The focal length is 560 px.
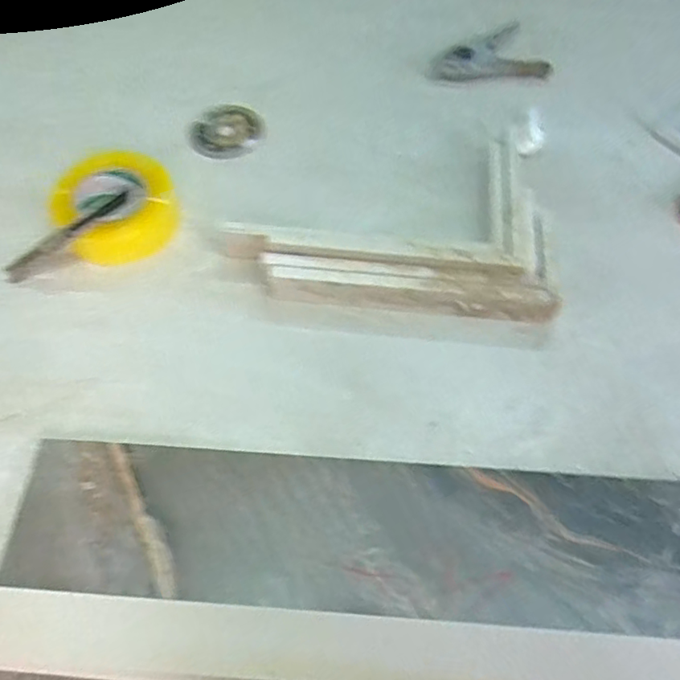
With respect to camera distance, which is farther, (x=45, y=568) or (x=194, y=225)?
(x=194, y=225)

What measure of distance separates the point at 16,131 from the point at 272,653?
734 millimetres

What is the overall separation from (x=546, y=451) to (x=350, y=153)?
43.9 cm

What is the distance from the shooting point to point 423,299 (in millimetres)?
594

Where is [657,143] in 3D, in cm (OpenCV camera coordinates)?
(40.5, -25.0, 70.9)

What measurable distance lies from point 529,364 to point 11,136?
0.73m

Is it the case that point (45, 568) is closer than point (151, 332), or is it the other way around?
point (45, 568)

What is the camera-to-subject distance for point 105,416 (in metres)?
0.56

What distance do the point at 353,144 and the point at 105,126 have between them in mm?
342

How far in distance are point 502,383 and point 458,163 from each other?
282mm

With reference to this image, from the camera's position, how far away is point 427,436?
551 millimetres

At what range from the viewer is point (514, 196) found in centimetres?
63.0

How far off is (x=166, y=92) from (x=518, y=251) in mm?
537

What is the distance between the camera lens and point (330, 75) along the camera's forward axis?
0.78 m

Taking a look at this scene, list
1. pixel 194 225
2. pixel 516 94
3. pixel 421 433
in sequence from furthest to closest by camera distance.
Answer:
pixel 516 94, pixel 194 225, pixel 421 433

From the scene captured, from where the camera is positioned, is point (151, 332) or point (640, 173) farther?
point (640, 173)

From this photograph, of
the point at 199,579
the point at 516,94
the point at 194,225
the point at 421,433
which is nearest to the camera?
the point at 199,579

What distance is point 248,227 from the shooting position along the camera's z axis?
2.016ft

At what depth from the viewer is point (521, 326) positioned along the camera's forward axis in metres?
0.60

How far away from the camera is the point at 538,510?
509 millimetres

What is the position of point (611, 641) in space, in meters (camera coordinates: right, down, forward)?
(0.222, 0.247, 0.456)

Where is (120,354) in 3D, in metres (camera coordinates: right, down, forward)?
(-0.232, 0.016, 0.588)

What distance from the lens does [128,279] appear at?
623mm
